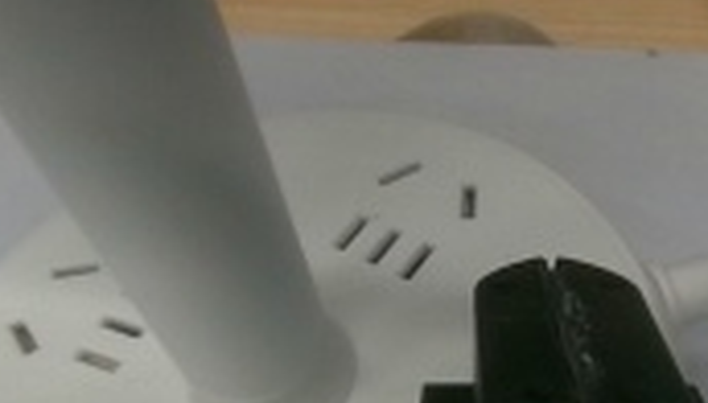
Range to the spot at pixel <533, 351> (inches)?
Its depth is about 3.2in.
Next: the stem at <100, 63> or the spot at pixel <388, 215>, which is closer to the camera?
The stem at <100, 63> is the nearer one.
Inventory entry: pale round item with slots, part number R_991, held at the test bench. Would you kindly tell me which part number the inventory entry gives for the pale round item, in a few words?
R_991
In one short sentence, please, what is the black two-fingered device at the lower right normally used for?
It is normally used for grasping and holding objects.
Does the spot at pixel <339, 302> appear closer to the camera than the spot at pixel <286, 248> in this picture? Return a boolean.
false
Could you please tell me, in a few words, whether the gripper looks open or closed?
Closed, or very nearly so
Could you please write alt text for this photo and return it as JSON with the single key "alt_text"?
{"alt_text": "A pale, round slotted object with a thick cylindrical post rising from it, and black gripper fingers at the lower right."}
